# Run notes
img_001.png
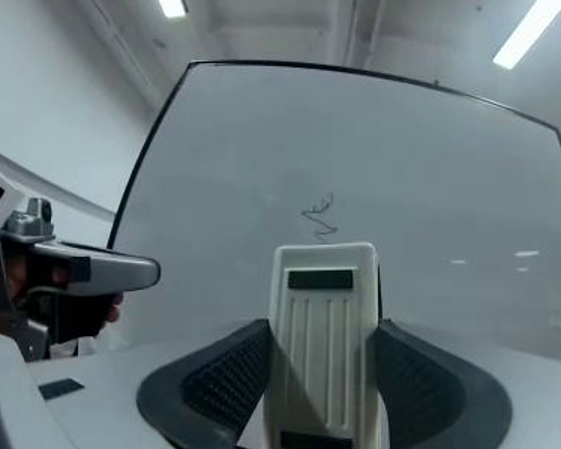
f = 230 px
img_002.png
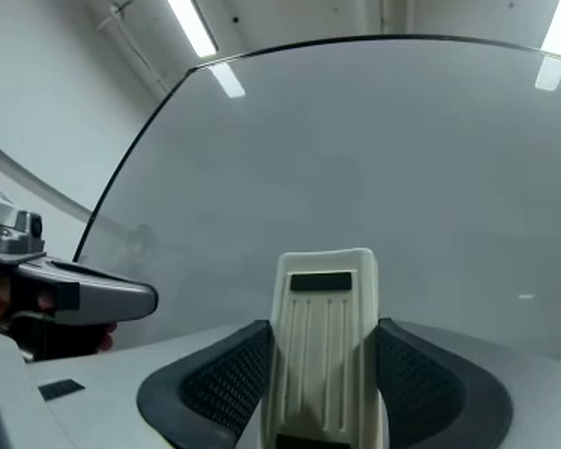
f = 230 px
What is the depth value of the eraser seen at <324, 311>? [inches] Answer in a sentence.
Measured from the camera, the eraser seen at <324, 311> is 3.8 inches away.

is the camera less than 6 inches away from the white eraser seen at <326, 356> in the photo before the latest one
Yes.

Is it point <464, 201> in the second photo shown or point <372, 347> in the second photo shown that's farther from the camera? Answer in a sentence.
Comparing how far point <464, 201> in the second photo shown and point <372, 347> in the second photo shown are from the camera, the farther is point <464, 201> in the second photo shown.

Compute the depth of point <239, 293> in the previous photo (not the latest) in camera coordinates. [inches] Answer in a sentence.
The camera sees point <239, 293> in the previous photo (not the latest) at a depth of 16.2 inches.

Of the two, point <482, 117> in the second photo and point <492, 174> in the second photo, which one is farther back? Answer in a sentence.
Of point <482, 117> in the second photo and point <492, 174> in the second photo, the one with the larger depth is point <482, 117> in the second photo.

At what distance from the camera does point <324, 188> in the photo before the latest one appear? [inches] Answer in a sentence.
The camera sees point <324, 188> in the photo before the latest one at a depth of 17.0 inches.

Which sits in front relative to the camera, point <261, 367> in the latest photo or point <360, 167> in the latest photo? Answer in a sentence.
Checking point <261, 367> in the latest photo against point <360, 167> in the latest photo, the one with less depth is point <261, 367> in the latest photo.

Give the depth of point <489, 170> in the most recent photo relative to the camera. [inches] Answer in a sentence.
Point <489, 170> in the most recent photo appears at a camera distance of 6.5 inches.

